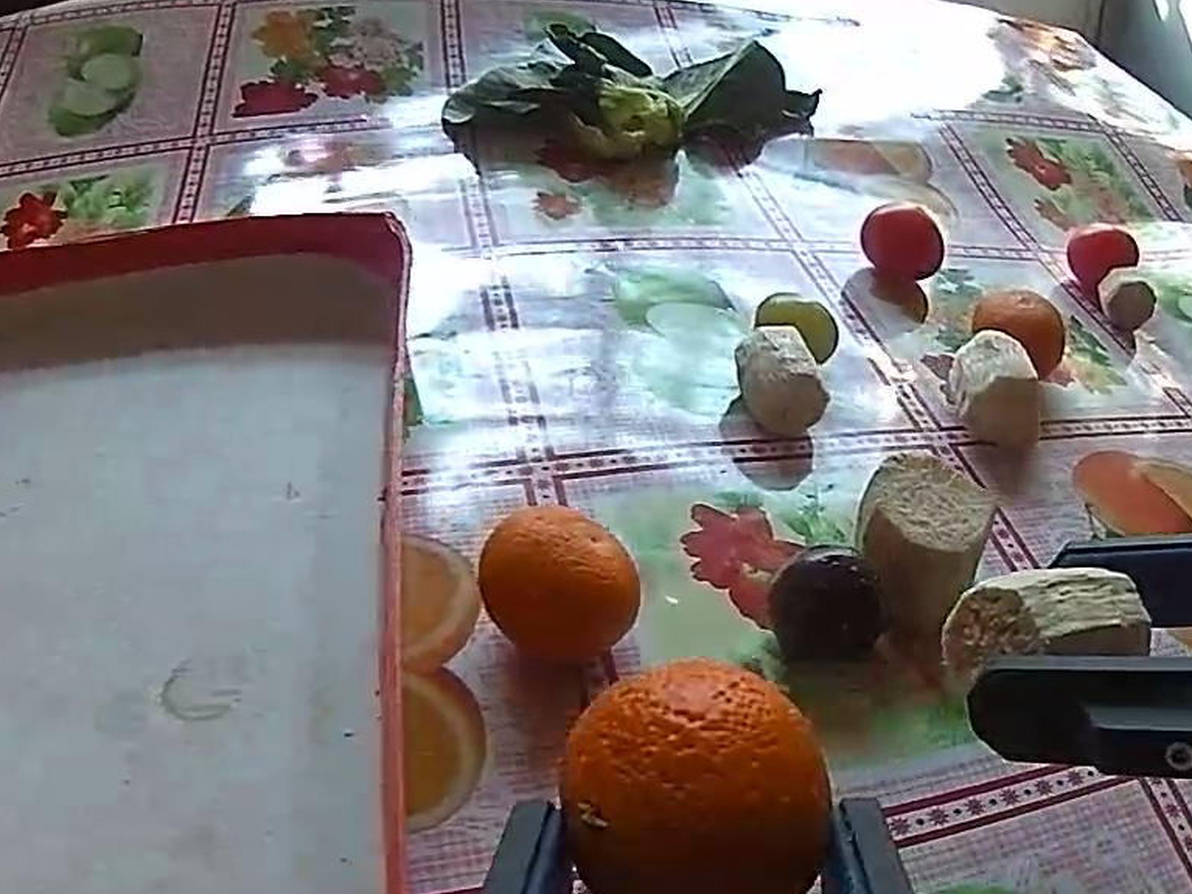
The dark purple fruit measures 2.6 cm across.
